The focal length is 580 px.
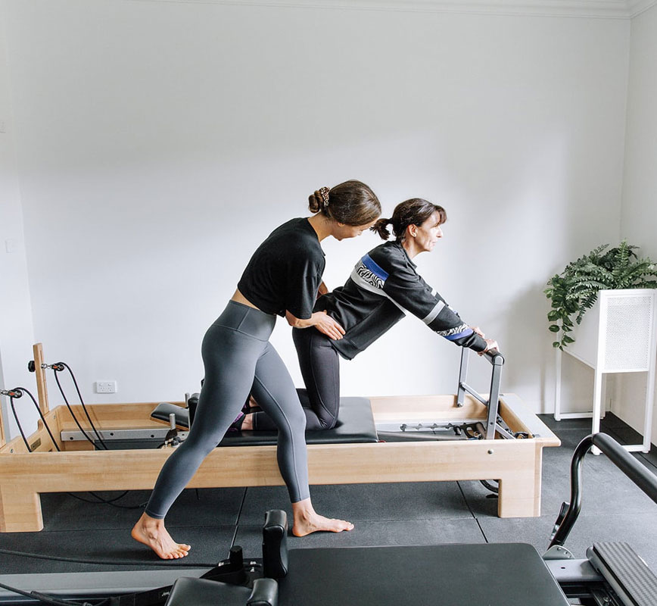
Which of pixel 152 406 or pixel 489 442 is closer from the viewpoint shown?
pixel 489 442

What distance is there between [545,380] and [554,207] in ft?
3.45

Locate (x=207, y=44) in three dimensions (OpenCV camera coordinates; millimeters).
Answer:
(-668, -1429, 3186)

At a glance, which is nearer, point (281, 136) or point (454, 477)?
point (454, 477)

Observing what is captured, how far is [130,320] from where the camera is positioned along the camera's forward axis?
342cm

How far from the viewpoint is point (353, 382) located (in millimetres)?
3529

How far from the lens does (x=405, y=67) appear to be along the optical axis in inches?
128

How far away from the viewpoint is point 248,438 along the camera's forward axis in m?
2.31

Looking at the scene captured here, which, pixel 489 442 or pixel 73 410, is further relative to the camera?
pixel 73 410

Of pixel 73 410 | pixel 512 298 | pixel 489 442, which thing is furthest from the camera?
pixel 512 298

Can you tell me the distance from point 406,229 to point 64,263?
2.12 m

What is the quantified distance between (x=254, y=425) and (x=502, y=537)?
1.06 m

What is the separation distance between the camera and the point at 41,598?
46.6 inches

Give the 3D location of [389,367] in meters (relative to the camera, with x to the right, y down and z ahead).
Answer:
(0.37, 0.39, 3.52)

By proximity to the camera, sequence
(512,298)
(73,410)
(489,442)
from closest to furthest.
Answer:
(489,442) → (73,410) → (512,298)

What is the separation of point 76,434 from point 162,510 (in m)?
0.96

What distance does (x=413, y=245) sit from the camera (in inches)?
93.4

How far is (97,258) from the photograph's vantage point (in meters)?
3.36

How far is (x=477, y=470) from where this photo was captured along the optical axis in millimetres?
2254

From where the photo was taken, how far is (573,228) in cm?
341

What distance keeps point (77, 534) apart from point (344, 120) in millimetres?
2452

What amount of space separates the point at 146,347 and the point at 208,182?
3.44 ft

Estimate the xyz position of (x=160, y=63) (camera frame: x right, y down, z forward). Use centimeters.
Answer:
(-93, -133, 319)
